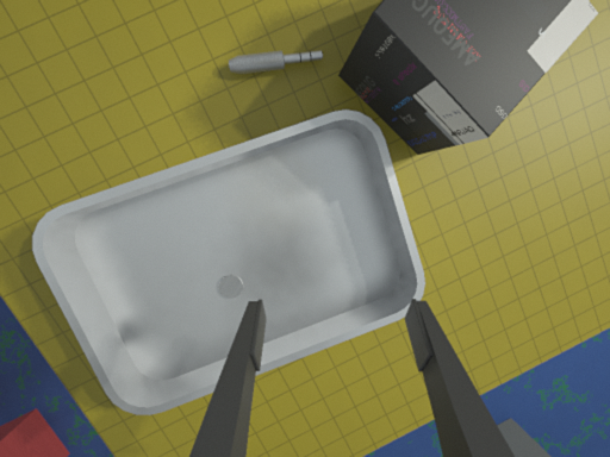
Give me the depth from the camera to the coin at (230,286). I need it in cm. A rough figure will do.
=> 23 cm.
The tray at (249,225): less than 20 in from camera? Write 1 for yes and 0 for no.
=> 1
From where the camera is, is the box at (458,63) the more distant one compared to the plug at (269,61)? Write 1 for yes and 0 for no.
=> 0
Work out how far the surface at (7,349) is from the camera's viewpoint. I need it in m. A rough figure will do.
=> 1.02 m.
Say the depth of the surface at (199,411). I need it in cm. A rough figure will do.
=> 25 cm.
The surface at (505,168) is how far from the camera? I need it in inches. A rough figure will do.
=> 10 in.
